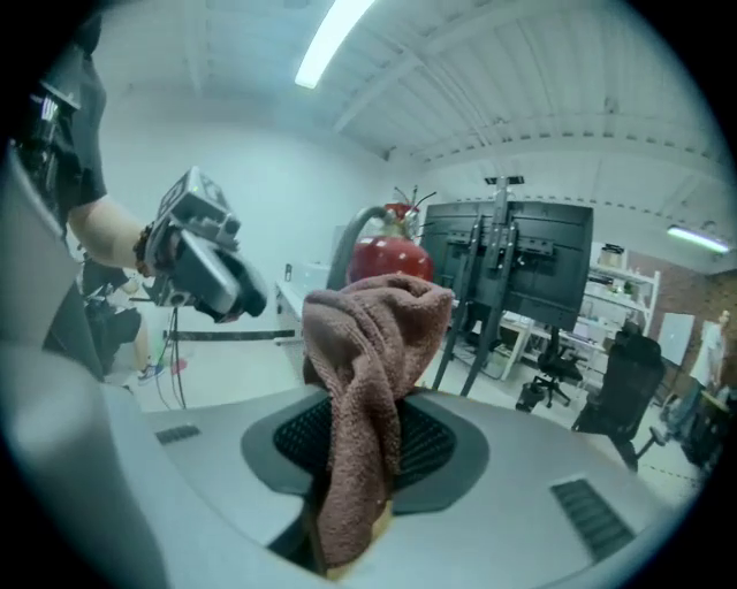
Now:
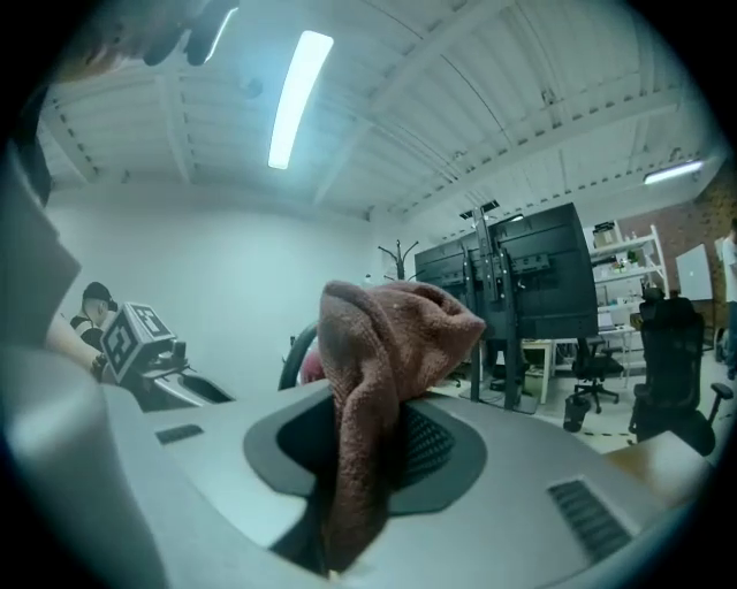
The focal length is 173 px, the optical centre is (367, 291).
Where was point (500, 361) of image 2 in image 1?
[476, 330]
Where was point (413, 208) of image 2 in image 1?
[437, 160]
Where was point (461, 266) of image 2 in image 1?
[470, 228]
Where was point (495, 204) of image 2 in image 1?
[521, 180]
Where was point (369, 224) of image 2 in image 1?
[386, 164]
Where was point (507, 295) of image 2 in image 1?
[505, 266]
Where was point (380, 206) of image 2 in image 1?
[403, 148]
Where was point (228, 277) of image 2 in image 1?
[231, 195]
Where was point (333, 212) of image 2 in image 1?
[352, 143]
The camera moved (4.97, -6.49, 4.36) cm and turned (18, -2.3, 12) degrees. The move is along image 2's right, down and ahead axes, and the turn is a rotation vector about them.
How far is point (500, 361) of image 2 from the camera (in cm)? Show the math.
Same point in image 1: (476, 330)
Lens distortion: too large to triangulate
Depth ~ 166.7 cm
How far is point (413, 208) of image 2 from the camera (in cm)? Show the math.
Same point in image 1: (437, 160)
Lens distortion: too large to triangulate
Depth ~ 270.1 cm
